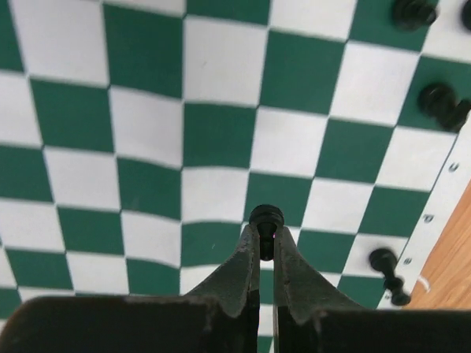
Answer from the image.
**If you measured straight from the board at pixel x=139, y=116 to the black pawn at pixel x=440, y=105 with a ruler, what would you get? No need to be exact. Reply in plain English.**
Estimated: 0.15m.

**0.04m of clearance, enough for the black pawn at pixel x=440, y=105? True or false?**
True.

